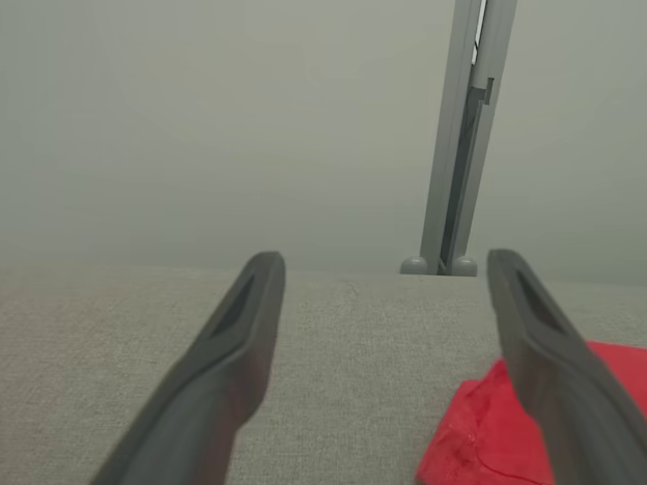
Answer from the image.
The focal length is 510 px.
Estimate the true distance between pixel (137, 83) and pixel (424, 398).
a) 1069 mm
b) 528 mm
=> b) 528 mm
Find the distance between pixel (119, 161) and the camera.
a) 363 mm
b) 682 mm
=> b) 682 mm
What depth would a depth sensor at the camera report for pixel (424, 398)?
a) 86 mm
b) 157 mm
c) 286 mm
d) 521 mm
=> c) 286 mm
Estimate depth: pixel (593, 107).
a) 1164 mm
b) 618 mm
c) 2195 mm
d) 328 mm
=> b) 618 mm
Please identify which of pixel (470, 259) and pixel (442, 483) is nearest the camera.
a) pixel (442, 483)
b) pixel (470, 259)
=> a) pixel (442, 483)
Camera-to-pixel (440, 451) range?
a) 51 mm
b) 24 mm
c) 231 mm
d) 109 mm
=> c) 231 mm
